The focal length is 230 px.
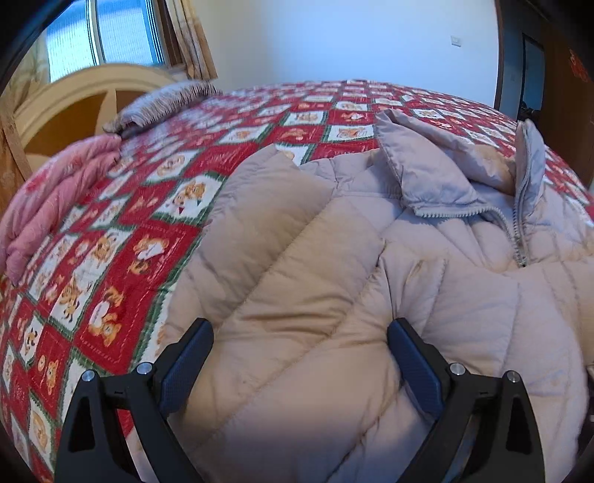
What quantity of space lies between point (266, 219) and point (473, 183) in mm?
202

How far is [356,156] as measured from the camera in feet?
0.70

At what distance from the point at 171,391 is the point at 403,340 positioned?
9.5 centimetres

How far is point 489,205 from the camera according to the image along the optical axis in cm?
14.4

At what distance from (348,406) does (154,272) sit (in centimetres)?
18.9

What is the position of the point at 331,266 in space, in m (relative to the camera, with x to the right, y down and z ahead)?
(0.016, 0.005, 0.116)

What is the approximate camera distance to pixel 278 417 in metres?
0.07

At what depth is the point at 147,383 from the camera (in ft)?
0.18

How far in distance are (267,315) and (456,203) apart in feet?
0.52

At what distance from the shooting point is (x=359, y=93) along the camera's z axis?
23.25 inches

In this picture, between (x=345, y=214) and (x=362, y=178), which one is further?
(x=362, y=178)

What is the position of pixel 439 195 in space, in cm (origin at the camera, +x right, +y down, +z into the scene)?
(10.3, -4.5, 14.1)

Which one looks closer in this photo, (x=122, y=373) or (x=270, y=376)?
(x=270, y=376)

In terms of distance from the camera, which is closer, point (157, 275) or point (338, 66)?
point (157, 275)

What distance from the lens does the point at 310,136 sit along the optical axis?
0.34 meters

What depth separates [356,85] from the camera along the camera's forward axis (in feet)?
2.38

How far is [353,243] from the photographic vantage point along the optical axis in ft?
0.40

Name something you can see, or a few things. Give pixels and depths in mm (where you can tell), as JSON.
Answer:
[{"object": "headboard", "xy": [74, 96]}, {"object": "striped pillow", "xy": [163, 104], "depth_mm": 748}, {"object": "pale beige-lilac puffer jacket", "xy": [334, 279], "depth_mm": 113}, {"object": "folded pink blanket", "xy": [56, 200]}, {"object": "collar", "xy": [427, 174], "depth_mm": 141}]
